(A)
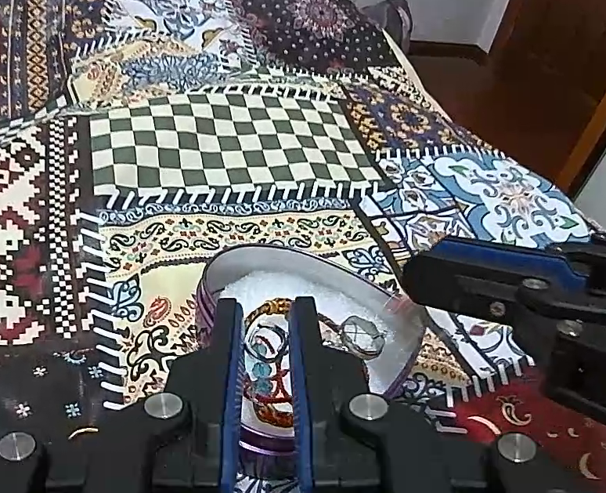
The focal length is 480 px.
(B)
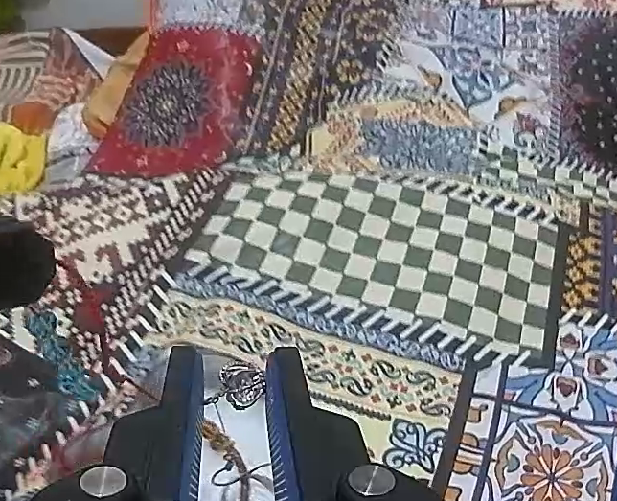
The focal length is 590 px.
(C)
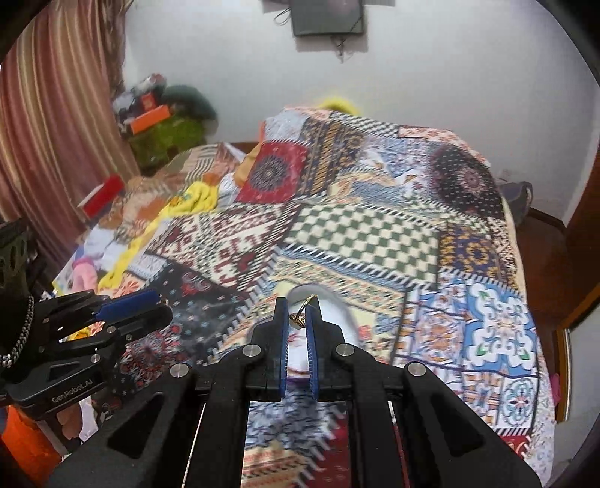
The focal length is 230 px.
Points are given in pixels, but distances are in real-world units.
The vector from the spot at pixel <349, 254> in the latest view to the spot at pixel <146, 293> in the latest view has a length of 23.3 centimetres.
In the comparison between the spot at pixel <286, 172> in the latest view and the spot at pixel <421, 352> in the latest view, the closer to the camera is the spot at pixel <421, 352> in the latest view.
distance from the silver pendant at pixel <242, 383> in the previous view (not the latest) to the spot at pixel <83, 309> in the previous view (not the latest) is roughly 13.2 centimetres
